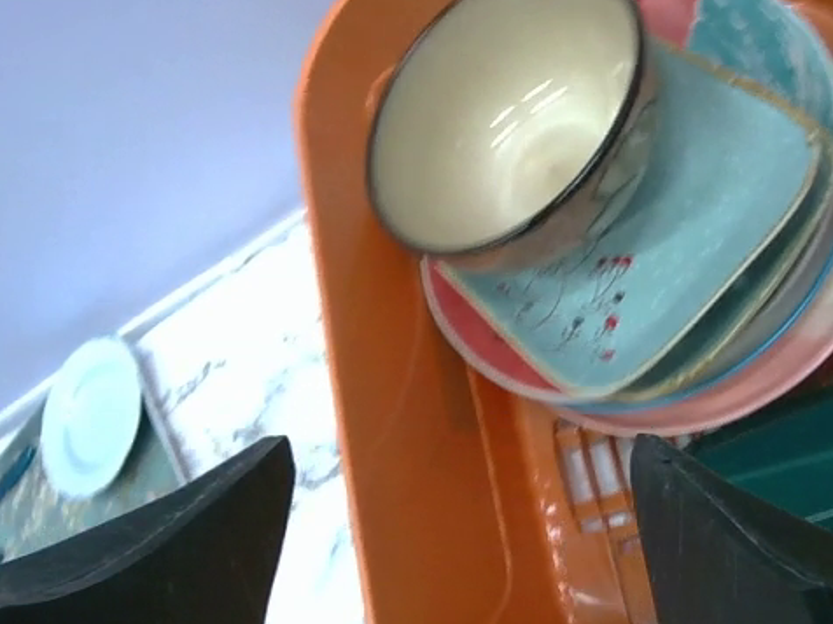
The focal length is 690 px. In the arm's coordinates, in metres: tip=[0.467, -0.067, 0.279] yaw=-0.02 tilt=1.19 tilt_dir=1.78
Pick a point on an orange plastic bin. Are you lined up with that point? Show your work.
Orange plastic bin: pixel (504, 577)
Where the gripper would land if lowered vertically: (711, 501)
Offset right in the image ≈ -0.094 m
Offset up in the image ≈ -0.036 m
Image right, in the arm's axes = (cos(yaw), sin(yaw)) = (cos(-0.02), sin(-0.02)) = (1.000, -0.020)
Image up, in the arm's axes = (-sin(yaw), cos(yaw)) = (0.020, 1.000)
Move = offset right × image right + offset up × image up = -0.094 × (1.000, -0.020) + (-0.036) × (0.020, 1.000) = (-0.095, -0.034) m
Goal = tip + move = (0.467, -0.067) + (-0.095, -0.034) = (0.372, -0.101) m
Distance to move = √((-0.095)² + (-0.034)²) = 0.101 m
Lined up (within 0.02 m)? 0.101 ≥ 0.02, so no
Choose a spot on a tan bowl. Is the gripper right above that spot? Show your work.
Tan bowl: pixel (515, 121)
Where the gripper would land if lowered vertically: (711, 501)
Offset right in the image ≈ -0.037 m
Offset up in the image ≈ 0.155 m
Image right, in the arm's axes = (cos(yaw), sin(yaw)) = (cos(-0.02), sin(-0.02)) = (1.000, -0.020)
Image up, in the arm's axes = (-sin(yaw), cos(yaw)) = (0.020, 1.000)
Move = offset right × image right + offset up × image up = -0.037 × (1.000, -0.020) + 0.155 × (0.020, 1.000) = (-0.034, 0.156) m
Goal = tip + move = (0.467, -0.067) + (-0.034, 0.156) = (0.433, 0.089) m
Distance to move = √((-0.034)² + 0.156²) = 0.160 m
Lined up (within 0.02 m)? 0.160 ≥ 0.02, so no
